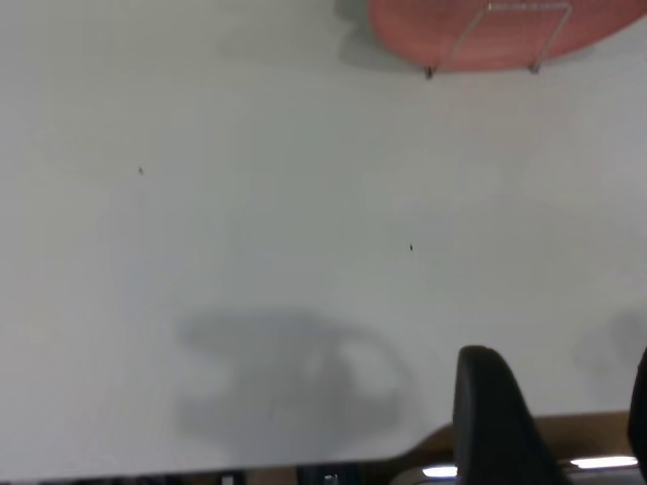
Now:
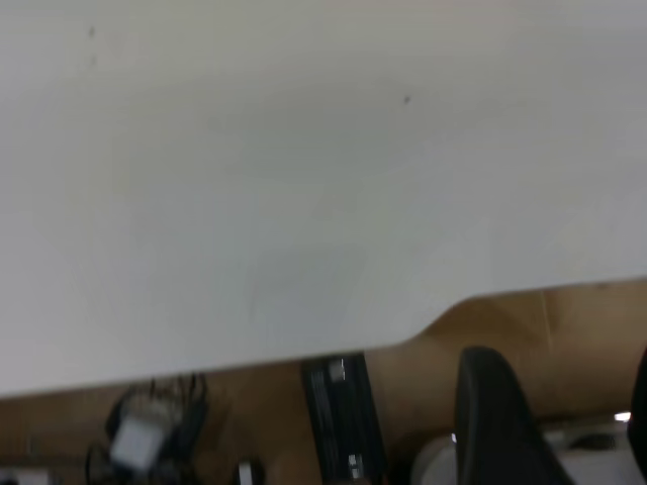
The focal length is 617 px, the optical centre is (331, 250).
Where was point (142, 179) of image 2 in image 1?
[187, 327]
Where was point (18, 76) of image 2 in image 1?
[77, 219]
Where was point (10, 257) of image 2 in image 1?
[65, 392]
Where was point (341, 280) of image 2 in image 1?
[361, 436]
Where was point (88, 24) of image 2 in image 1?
[144, 175]
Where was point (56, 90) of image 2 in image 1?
[112, 236]
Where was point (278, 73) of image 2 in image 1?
[315, 236]
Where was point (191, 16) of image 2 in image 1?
[239, 176]
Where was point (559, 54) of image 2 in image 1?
[566, 241]
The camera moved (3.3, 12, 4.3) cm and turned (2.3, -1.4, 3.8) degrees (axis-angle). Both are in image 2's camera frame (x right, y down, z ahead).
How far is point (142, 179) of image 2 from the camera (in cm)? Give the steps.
Same point in image 1: (187, 327)
Lens distortion: small
With the camera's turn undone = (187, 327) rotated by (-2.3, 1.4, -3.8) degrees = (208, 361)
Parallax in y = 361 - 179 = 182 px
Pixels from centre = 361 - 250 = 111 px
Depth = (focal length * move down - pixels from centre * move ahead) / parallax = (617 * 12 - 111 * 4.3) / 182 = (7404 - 477.3) / 182 = 6926.7 / 182 = 38.1 cm
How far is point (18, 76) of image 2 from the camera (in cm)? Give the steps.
Same point in image 1: (77, 219)
Lens distortion: small
With the camera's turn undone = (77, 219) rotated by (-2.3, 1.4, -3.8) degrees = (94, 260)
Parallax in y = 260 - 76 = 184 px
Pixels from centre = 260 - 250 = 10 px
Depth = (focal length * move down - pixels from centre * move ahead) / parallax = (617 * 12 - 10 * 4.3) / 184 = (7404 - 43) / 184 = 7361 / 184 = 40.0 cm
